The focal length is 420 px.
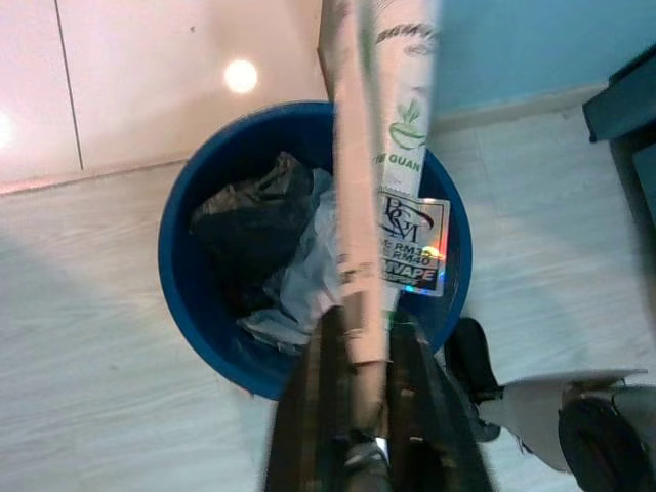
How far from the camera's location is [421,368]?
76mm

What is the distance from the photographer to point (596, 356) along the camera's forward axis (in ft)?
2.276

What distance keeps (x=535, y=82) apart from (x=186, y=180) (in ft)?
1.932

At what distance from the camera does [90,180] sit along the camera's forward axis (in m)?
0.671

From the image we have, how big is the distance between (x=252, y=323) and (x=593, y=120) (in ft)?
2.314

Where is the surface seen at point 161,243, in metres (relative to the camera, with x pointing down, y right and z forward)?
(-0.003, -0.163, 0.398)

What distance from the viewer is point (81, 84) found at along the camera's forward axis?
69.8cm

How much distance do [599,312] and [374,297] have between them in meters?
0.771

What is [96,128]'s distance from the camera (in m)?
0.686

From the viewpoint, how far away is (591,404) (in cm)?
33.8

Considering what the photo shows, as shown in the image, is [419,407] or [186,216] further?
[186,216]

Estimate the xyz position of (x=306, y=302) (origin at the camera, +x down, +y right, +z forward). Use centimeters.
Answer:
(7.0, -3.1, 51.9)

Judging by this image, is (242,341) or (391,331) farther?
(242,341)

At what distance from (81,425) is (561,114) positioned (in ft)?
3.098

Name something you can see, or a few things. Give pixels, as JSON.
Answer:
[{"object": "flattened paper cup", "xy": [357, 154]}]

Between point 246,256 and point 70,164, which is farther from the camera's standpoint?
point 70,164

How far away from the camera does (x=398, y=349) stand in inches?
3.19

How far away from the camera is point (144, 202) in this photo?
0.671 m
